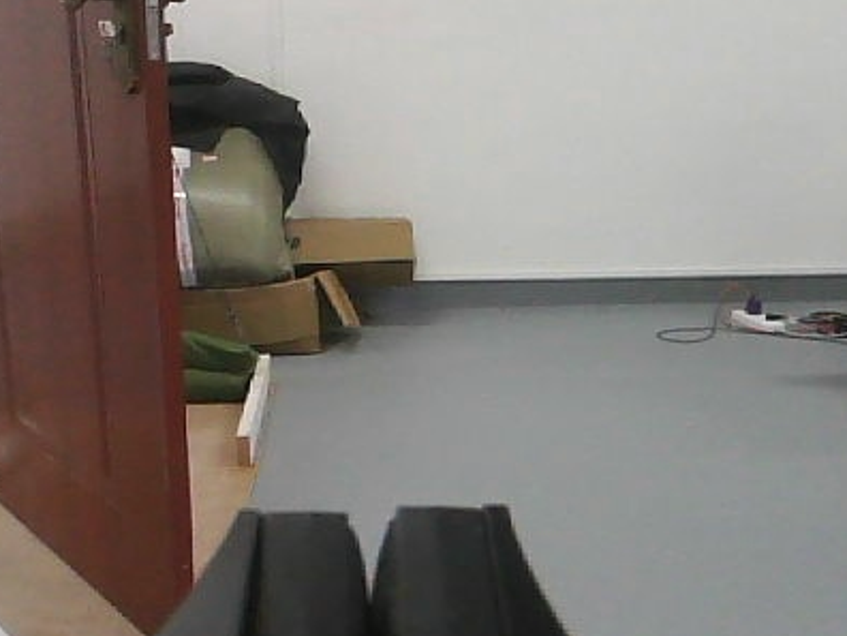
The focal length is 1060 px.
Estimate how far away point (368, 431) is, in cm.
272.3
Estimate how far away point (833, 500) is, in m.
2.316
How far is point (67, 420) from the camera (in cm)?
191.7
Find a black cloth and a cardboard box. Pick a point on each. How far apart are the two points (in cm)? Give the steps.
Black cloth: at (212, 101), depth ≈ 344.7 cm
Cardboard box: at (368, 251), depth ≈ 357.2 cm
Offset across the image ≈ 69.8 cm
Depth offset = 357.2 - 344.7 = 12.5 cm
Distance = sqrt(offset across the image^2 + depth offset^2) = sqrt(69.8^2 + 12.5^2) = 70.9 cm
